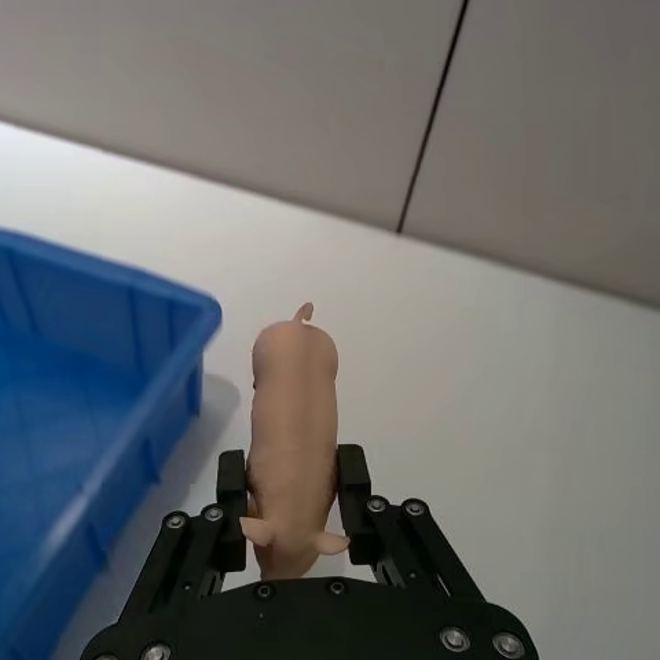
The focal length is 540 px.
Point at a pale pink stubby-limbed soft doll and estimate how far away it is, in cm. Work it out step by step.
Pixel: (292, 399)
Opposite edges: (251, 442), (337, 438)
Apparent span = √((337 − 251)² + (442 − 438)²) = 86 px
Real span ≈ 2.7 cm
Depth = focal length × real span ÷ apparent span = 540 × 2.7 ÷ 86 = 17.0 cm
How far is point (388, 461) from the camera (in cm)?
30.2
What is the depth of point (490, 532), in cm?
27.6
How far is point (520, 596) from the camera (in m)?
0.253
